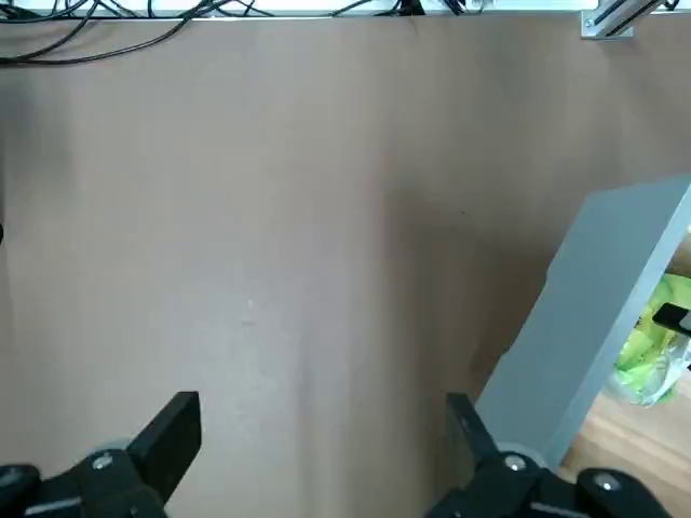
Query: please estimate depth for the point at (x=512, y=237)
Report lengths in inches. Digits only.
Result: 25.6
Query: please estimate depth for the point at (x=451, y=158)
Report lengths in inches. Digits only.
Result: 25.3
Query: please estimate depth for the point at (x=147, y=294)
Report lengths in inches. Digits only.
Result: 24.8
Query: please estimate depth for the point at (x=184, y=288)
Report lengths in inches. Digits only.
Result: 24.9
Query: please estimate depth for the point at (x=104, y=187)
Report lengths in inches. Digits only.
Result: 24.5
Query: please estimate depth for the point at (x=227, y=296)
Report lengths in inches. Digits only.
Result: 25.0
